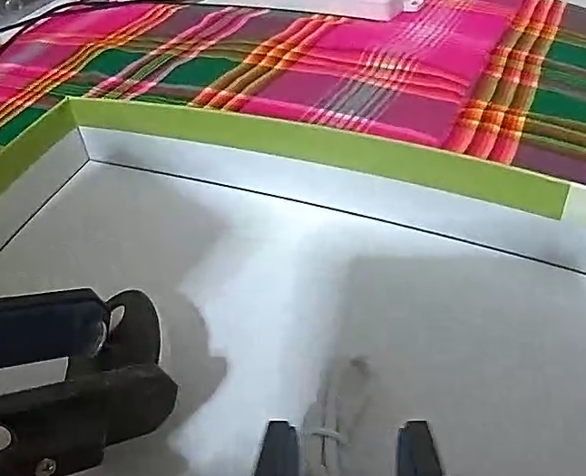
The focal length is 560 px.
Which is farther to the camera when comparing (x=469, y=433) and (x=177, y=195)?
(x=177, y=195)

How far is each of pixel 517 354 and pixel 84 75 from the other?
0.302 metres

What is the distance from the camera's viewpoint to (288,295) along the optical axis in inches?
7.01

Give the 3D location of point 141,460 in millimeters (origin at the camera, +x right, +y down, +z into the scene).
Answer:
(-43, 60, 141)

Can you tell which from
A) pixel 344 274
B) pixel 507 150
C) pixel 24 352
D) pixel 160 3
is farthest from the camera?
pixel 160 3

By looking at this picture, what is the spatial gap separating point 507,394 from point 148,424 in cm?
9.6

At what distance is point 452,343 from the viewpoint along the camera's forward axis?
15.7 cm

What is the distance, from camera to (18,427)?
0.310ft

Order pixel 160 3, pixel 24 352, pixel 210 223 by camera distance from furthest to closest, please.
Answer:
1. pixel 160 3
2. pixel 210 223
3. pixel 24 352

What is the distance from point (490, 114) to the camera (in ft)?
0.824

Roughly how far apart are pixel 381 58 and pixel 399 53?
0.014 meters

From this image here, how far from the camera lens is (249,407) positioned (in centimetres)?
15.0

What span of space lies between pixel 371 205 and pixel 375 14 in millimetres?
203

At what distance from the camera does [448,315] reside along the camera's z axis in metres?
0.165

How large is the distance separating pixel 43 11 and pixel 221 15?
0.227 meters

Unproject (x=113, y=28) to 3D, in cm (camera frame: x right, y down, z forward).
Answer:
(-13.8, -16.2, 39.2)

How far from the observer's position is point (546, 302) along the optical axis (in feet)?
0.537

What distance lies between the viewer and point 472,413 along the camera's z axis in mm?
140

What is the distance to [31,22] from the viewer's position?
1.489ft

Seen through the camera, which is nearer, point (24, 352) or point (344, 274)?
point (24, 352)

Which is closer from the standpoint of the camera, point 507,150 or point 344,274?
point 344,274

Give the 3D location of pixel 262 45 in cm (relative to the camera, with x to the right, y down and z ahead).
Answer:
(-2.0, -11.7, 32.5)

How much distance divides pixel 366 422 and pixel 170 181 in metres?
0.132
